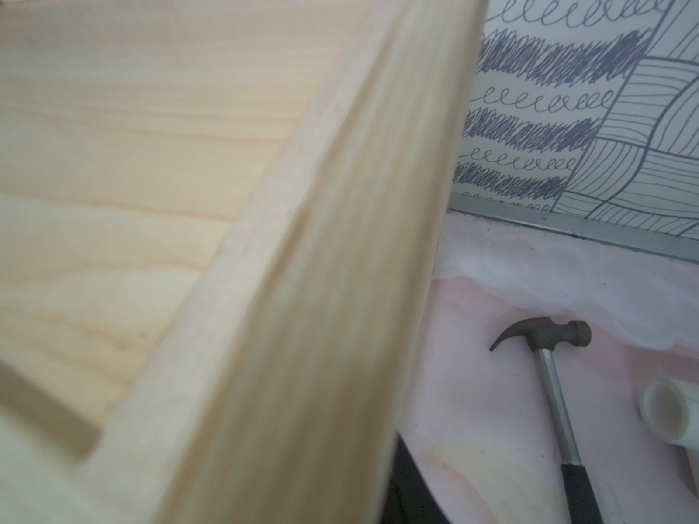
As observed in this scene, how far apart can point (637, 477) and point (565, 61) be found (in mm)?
255

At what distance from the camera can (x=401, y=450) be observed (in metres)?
0.077

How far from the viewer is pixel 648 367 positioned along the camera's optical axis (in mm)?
215

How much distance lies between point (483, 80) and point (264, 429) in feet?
0.907

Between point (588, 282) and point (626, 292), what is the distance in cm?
2.5

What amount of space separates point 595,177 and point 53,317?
14.15 inches

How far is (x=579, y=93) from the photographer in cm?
22.4

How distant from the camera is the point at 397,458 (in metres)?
0.075

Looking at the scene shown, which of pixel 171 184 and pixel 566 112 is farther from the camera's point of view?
pixel 566 112

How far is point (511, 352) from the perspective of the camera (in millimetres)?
232

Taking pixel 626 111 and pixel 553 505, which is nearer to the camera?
pixel 553 505

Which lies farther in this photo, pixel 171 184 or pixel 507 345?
pixel 507 345

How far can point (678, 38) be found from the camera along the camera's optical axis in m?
0.185

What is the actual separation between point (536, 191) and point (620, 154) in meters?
0.065

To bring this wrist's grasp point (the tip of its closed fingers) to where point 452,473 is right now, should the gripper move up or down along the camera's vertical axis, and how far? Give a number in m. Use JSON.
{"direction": "down", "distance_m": 0.081}

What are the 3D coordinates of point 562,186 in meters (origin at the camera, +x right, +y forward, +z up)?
(0.199, 0.286, 0.067)

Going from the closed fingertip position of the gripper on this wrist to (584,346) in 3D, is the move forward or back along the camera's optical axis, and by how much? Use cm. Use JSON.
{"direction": "forward", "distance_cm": 12.2}

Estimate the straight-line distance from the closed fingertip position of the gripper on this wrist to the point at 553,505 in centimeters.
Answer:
17.8

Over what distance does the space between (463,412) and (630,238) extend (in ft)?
0.724

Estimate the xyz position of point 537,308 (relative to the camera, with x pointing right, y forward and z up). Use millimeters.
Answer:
(151, 246, -35)

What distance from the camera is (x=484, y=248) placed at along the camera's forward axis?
28.2cm

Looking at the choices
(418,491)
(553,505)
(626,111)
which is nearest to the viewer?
(418,491)

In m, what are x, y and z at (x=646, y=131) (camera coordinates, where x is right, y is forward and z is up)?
(0.220, 0.227, 0.091)

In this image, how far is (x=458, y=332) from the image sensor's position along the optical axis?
0.803ft

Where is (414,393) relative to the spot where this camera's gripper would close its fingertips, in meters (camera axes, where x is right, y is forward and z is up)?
(0.053, 0.130, -0.044)

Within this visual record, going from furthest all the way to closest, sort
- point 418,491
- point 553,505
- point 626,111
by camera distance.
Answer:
point 626,111
point 553,505
point 418,491

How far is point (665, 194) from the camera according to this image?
25.8 centimetres
